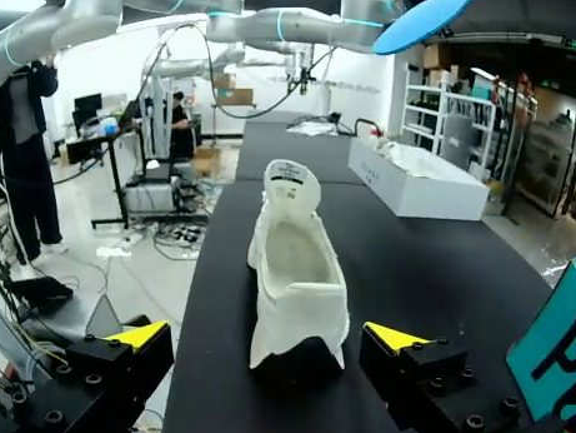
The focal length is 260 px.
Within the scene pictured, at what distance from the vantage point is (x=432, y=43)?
3728 mm

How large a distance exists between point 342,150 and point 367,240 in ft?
2.393

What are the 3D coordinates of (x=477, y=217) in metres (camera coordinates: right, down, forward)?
(0.516, -0.008, 0.583)

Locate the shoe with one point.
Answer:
(297, 269)

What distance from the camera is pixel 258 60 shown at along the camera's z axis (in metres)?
2.338

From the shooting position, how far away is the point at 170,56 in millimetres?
1554

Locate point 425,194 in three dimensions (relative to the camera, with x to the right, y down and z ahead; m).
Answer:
(0.309, -0.053, 0.537)

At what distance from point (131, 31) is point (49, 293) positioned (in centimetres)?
506.6

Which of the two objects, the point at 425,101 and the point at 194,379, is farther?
the point at 425,101

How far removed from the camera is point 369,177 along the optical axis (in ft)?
2.338

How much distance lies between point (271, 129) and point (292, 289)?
1430mm

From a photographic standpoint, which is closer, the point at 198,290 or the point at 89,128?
the point at 198,290

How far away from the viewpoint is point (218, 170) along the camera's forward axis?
2927 millimetres

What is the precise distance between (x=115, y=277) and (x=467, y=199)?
1.744 metres

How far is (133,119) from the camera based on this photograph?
193.3cm

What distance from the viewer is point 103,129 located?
57.44 inches

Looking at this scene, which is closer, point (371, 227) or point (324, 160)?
point (371, 227)

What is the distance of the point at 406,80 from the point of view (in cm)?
438.4
